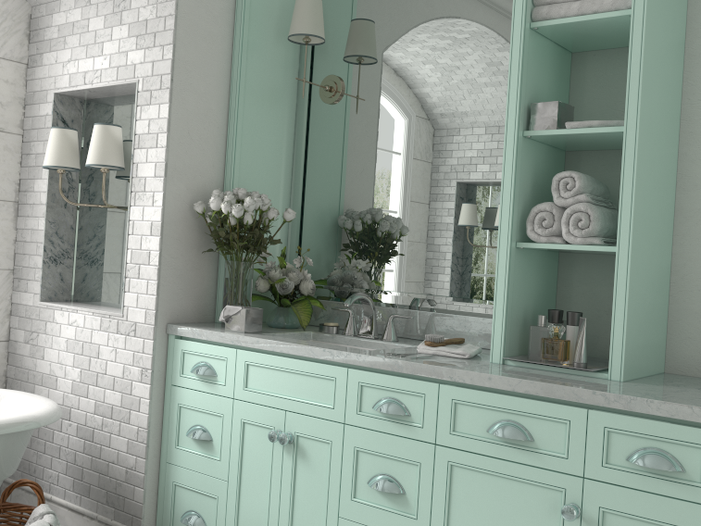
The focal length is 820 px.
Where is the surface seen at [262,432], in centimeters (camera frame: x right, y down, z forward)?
(-36, 69, 337)

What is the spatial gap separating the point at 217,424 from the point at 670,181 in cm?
208

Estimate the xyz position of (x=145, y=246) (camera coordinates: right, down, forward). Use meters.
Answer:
(-0.94, -0.07, 3.75)

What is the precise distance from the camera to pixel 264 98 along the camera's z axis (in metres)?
4.08

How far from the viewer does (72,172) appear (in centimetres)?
437

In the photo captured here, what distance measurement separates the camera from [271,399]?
334cm

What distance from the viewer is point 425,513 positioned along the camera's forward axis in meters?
2.87

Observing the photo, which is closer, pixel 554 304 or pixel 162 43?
pixel 554 304

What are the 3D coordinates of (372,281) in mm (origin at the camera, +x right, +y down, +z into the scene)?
(107, 91, 3939)

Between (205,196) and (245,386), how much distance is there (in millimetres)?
978

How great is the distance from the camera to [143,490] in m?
3.70

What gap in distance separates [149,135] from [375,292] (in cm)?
128

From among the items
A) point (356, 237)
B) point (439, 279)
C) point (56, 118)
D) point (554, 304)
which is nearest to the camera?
point (554, 304)

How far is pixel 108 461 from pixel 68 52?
2.06 meters

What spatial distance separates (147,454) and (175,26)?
1932mm

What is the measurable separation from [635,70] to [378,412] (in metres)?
1.49

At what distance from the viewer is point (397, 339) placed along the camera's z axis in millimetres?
3632

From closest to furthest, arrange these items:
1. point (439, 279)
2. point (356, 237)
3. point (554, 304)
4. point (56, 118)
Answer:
point (554, 304) < point (439, 279) < point (356, 237) < point (56, 118)

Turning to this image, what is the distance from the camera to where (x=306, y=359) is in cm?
328

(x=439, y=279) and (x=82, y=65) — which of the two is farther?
(x=82, y=65)

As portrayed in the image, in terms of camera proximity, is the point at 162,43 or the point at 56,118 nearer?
the point at 162,43

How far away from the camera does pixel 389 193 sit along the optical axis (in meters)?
3.90

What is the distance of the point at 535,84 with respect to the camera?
123 inches
